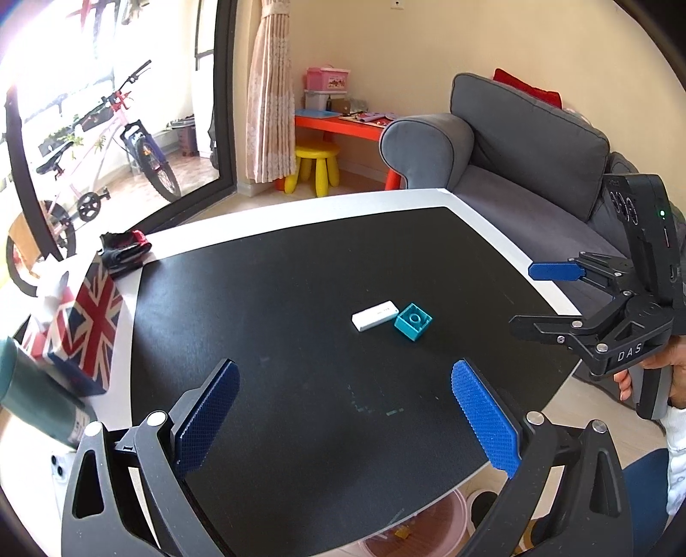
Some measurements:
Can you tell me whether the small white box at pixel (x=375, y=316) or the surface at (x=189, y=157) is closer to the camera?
the small white box at pixel (x=375, y=316)
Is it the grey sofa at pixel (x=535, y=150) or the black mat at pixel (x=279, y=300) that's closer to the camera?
the black mat
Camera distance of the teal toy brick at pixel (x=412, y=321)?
about 29.8 cm
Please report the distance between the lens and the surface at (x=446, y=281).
about 38.7 cm
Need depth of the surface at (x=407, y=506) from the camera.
about 17.4 cm
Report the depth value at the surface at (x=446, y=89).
about 104.4 cm
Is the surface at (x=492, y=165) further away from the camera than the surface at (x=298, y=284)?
yes
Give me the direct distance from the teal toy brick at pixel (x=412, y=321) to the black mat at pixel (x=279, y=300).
about 16.7 cm
